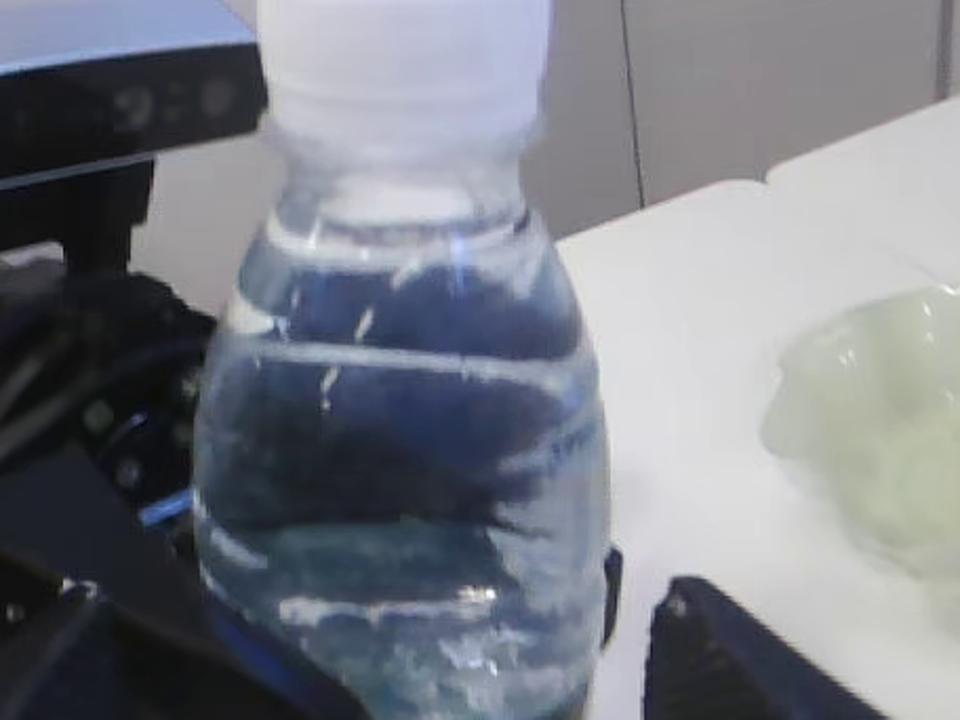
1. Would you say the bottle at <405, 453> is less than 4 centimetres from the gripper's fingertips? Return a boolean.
True
